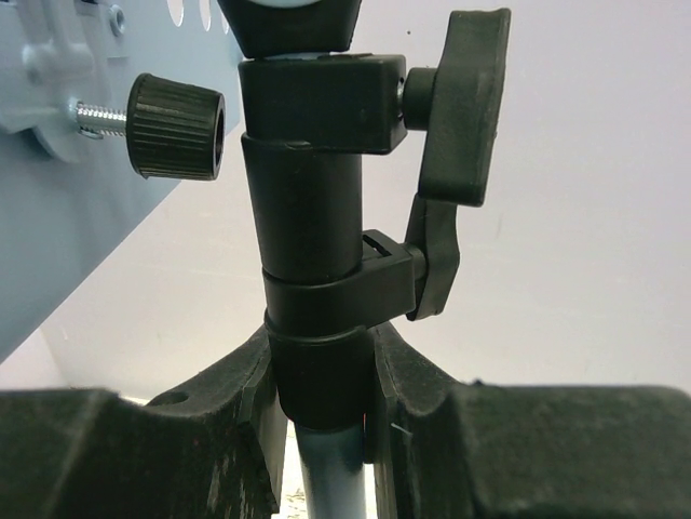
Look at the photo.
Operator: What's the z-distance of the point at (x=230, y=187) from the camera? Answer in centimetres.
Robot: About 45.9 centimetres.
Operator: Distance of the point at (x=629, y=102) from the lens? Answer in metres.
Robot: About 0.334 metres.
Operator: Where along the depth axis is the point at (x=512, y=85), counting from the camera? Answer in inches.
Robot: About 13.8 inches.
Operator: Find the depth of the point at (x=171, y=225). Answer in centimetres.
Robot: About 50.2 centimetres.
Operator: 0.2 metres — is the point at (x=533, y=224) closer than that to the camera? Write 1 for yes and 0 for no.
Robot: 0
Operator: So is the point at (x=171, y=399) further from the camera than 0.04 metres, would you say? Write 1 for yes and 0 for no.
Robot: 1
